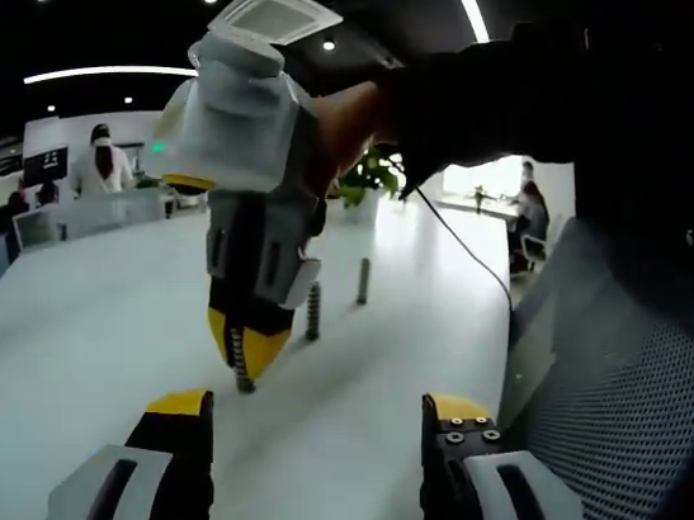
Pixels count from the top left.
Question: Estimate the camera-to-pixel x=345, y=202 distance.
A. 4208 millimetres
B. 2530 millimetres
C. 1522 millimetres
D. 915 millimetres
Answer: D

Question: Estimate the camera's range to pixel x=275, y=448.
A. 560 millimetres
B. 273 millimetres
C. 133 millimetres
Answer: C

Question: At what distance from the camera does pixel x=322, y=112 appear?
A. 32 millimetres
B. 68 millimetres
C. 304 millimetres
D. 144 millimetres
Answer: D

